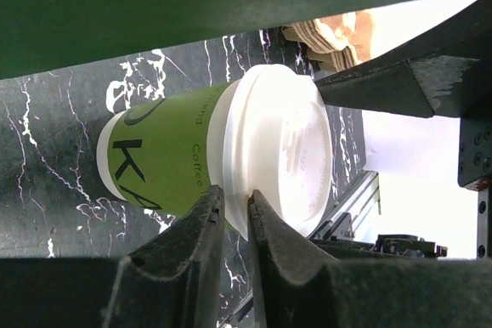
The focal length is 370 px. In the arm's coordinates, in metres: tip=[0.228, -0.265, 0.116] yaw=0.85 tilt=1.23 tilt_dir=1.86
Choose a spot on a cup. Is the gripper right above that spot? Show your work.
Cup: pixel (167, 161)
Where the gripper would land: (168, 192)
Error right in the image ≈ -0.001 m
Error up in the image ≈ 0.014 m
Image right, in the arm's axes = (cos(yaw), sin(yaw)) = (cos(0.85), sin(0.85)) = (0.660, 0.751)
Image up, in the arm's axes = (-sin(yaw), cos(yaw)) = (-0.751, 0.660)
Move = error right × image right + error up × image up = -0.001 × (0.660, 0.751) + 0.014 × (-0.751, 0.660) = (-0.011, 0.008) m
Target = tip + move = (0.228, -0.265) + (-0.011, 0.008) = (0.217, -0.257) m
Distance to move = √((-0.011)² + 0.008²) = 0.014 m
Lined up (within 0.02 m)? 0.014 < 0.02, so yes
